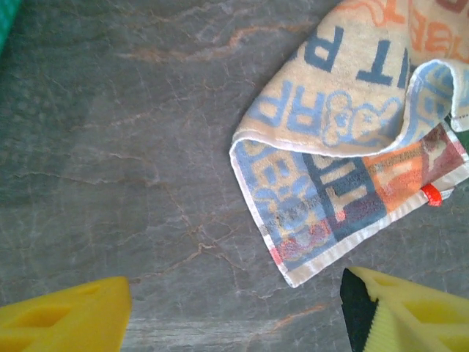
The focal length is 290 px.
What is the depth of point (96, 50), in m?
0.220
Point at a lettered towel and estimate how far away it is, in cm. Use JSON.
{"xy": [339, 144], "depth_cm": 26.9}
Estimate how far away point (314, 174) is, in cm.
27.3
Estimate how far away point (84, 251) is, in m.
0.217
